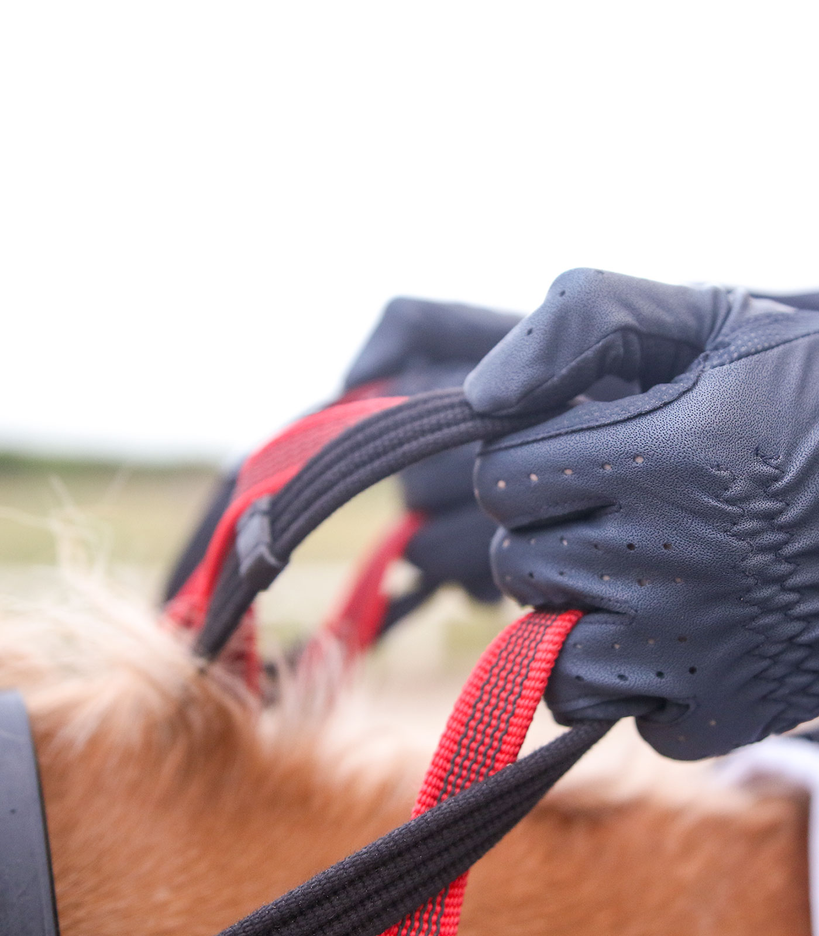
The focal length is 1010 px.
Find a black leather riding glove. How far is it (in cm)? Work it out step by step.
Location: (444, 475)
Edge pixels: (421, 302), (475, 596)
Size in pixels = √((475 − 421)² + (596 − 302)²) = 299 px
Physical size ≈ 10.5 cm
Depth = focal length × physical size / size in pixels = 1010 × 10.5 / 299 = 35.5 cm
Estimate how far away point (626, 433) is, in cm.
22.1
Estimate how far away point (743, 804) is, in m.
0.304
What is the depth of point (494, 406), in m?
0.234
